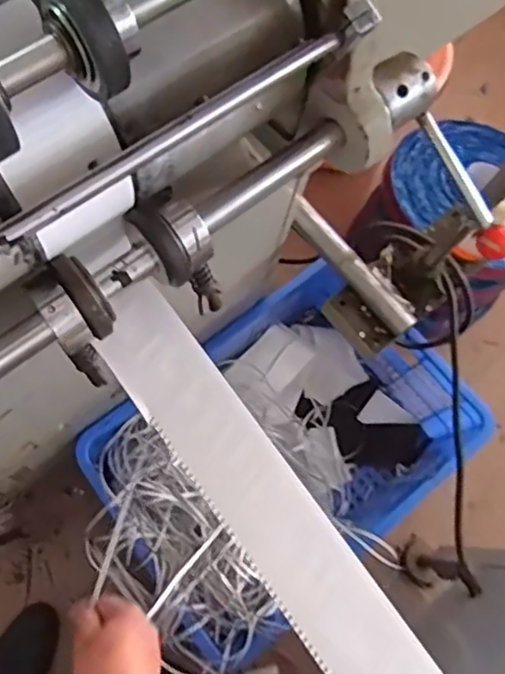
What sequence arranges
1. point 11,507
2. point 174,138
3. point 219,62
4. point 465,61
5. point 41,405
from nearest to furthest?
1. point 174,138
2. point 219,62
3. point 41,405
4. point 11,507
5. point 465,61

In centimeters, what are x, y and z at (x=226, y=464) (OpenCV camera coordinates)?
(-2.2, 9.8, 50.8)

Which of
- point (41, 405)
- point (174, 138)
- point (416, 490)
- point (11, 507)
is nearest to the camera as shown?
point (174, 138)

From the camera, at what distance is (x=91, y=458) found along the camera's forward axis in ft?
3.37

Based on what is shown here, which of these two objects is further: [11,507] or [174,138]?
[11,507]

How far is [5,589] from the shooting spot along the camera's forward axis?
115.7cm

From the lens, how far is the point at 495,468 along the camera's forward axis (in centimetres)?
134.3

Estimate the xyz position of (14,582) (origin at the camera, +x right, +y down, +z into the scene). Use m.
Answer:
(-0.435, 0.441, 1.162)

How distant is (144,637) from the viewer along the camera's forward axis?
587 millimetres

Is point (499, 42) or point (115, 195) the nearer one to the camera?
point (115, 195)

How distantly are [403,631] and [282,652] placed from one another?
0.76m

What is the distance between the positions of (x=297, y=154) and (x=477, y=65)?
1377mm

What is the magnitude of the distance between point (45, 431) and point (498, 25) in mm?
1554

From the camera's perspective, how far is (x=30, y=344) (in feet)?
1.34

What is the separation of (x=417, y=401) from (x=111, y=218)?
3.207 ft

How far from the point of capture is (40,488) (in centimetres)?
120.4

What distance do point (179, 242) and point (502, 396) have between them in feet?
3.63

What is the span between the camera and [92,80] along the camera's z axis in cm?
31.6

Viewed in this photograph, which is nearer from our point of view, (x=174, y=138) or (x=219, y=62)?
(x=174, y=138)

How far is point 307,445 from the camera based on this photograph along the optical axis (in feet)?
4.12

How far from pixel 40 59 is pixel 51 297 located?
0.16 m

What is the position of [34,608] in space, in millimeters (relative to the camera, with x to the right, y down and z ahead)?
(-385, 471, 1132)

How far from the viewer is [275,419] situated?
4.044 feet
